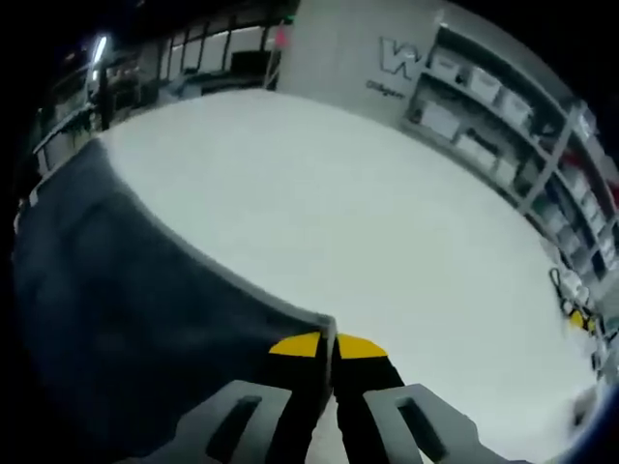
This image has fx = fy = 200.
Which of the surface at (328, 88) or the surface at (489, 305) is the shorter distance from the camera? The surface at (489, 305)
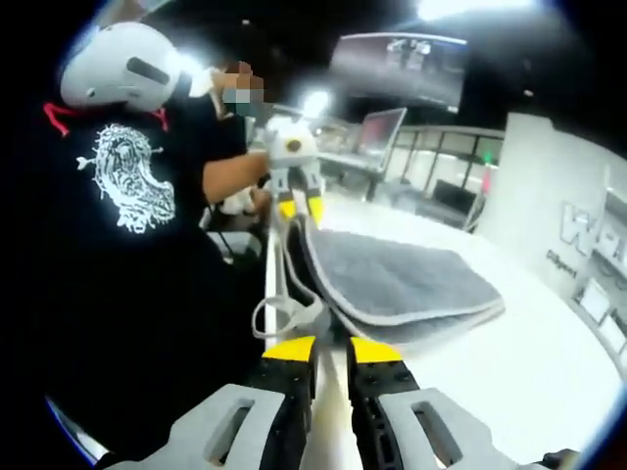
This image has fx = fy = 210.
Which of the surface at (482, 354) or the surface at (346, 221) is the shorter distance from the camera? The surface at (482, 354)
